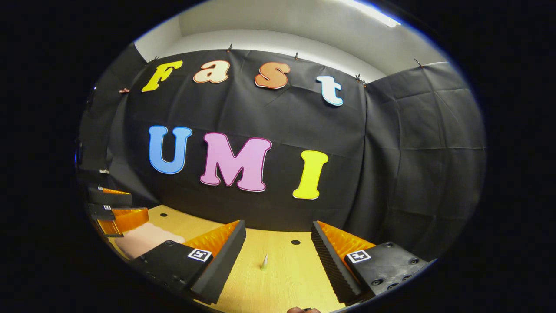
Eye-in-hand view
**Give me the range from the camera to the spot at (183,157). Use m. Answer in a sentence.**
The distance from the camera to the spot at (183,157) is 0.625 m.

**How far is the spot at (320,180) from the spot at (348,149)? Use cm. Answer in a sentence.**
The real-world distance between the spot at (320,180) and the spot at (348,149) is approximately 27.9 cm.

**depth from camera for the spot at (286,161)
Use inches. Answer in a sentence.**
The depth of the spot at (286,161) is 28.1 in.

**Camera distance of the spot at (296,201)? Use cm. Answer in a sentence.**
From where the picture was taken, the spot at (296,201) is about 73.8 cm away.

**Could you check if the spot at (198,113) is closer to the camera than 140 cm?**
yes

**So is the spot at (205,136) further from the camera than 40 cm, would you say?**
yes

